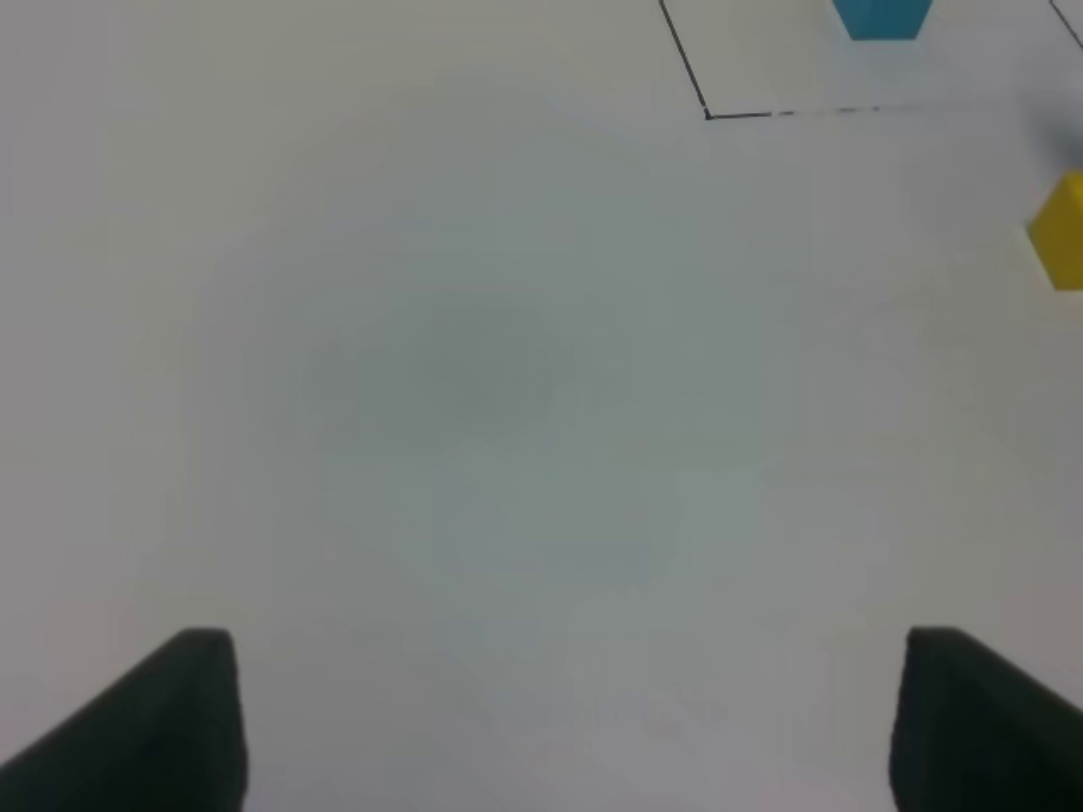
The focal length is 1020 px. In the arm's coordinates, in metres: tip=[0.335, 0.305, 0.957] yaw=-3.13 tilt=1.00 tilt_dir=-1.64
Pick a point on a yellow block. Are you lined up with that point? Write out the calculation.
Yellow block: at (1058, 227)
Going straight down, the gripper lands: below the image
Offset right in the image ~ 0.253 m
Offset up in the image ~ 0.282 m
Image right, in the arm's axes = (cos(yaw), sin(yaw)) = (cos(-3.13), sin(-3.13)) = (-1.000, -0.012)
Image up, in the arm's axes = (-sin(yaw), cos(yaw)) = (0.012, -1.000)
Move = offset right * image right + offset up * image up = 0.253 * (-1.000, -0.012) + 0.282 * (0.012, -1.000) = (-0.250, -0.285) m
New position = tip + move = (0.335, 0.305) + (-0.250, -0.285) = (0.085, 0.020) m
Distance to move = sqrt((-0.250)**2 + (-0.285)**2) = 0.379 m
Lined up (within 0.02 m)? 0.379 >= 0.02, so no
